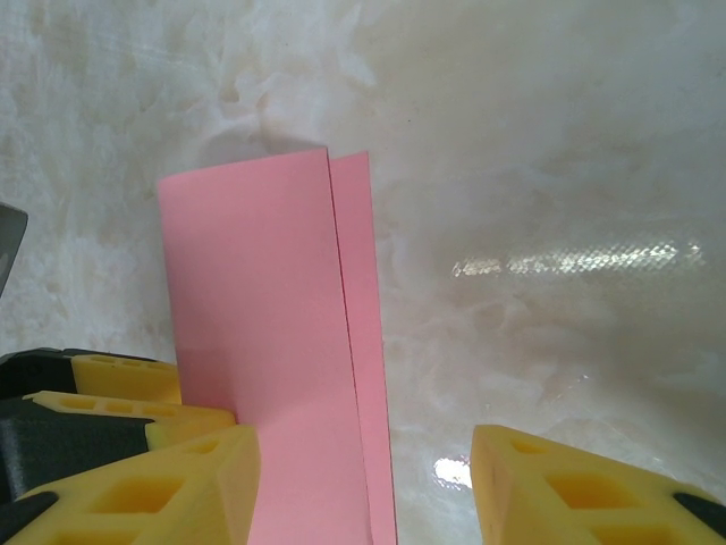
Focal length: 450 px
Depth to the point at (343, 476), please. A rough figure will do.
~16cm.
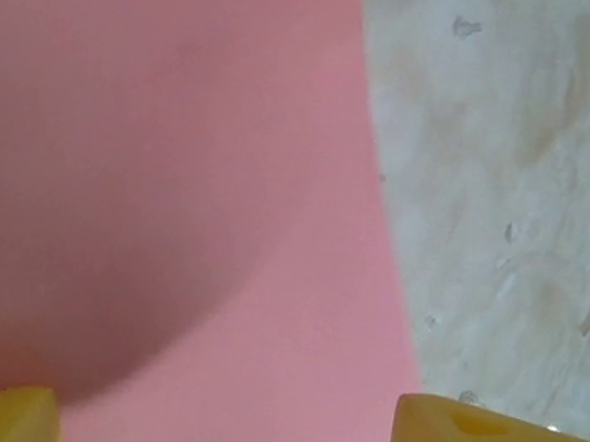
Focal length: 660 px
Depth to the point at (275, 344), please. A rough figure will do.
~14cm.
